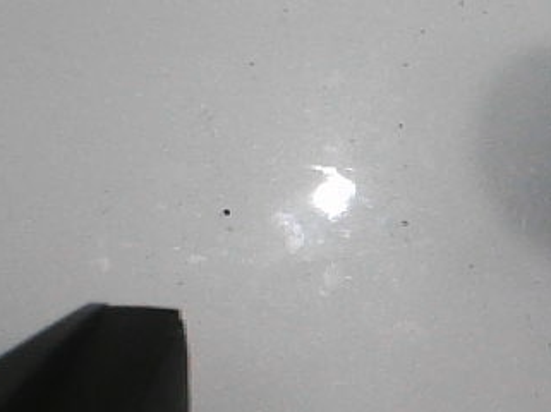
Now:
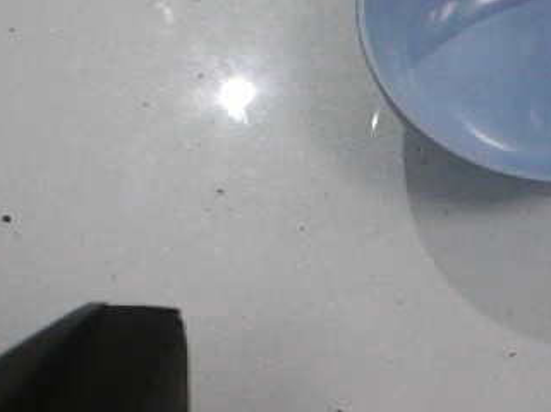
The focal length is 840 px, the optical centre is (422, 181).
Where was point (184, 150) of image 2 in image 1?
[379, 183]
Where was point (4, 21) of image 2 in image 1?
[248, 56]
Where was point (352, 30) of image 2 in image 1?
[534, 110]
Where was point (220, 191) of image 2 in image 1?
[404, 223]
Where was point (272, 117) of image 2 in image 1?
[456, 169]
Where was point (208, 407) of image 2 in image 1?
[371, 401]
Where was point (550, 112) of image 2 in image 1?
out of view
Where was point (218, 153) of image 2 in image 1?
[408, 191]
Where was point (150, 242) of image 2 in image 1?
[340, 253]
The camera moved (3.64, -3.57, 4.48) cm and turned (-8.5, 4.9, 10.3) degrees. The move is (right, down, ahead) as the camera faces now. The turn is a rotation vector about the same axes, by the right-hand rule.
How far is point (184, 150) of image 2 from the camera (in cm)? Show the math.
Same point in image 1: (379, 183)
Lens distortion: small
With the camera's turn undone = (379, 183) rotated by (8.5, -4.9, -10.3) degrees = (296, 72)
Disparity in x = 296 - 184 = 112 px
Pixels from centre = 296 - 422 = -126 px
Depth = (focal length * move right - pixels from centre * move ahead) / disparity = (840 * 3.64 - (-126) * 4.48) / 112 = (3057.6 - (-564.48)) / 112 = 3622.08 / 112 = 32.3 cm
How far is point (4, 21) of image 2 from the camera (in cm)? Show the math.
Same point in image 1: (248, 56)
Lens distortion: small
With the camera's turn undone = (248, 56) rotated by (8.5, -4.9, -10.3) degrees = (133, -37)
Disparity in x = 133 - 4 = 129 px
Pixels from centre = 133 - 422 = -289 px
Depth = (focal length * move right - pixels from centre * move ahead) / disparity = (840 * 3.64 - (-289) * 4.48) / 129 = (3057.6 - (-1294.72)) / 129 = 4352.32 / 129 = 33.7 cm
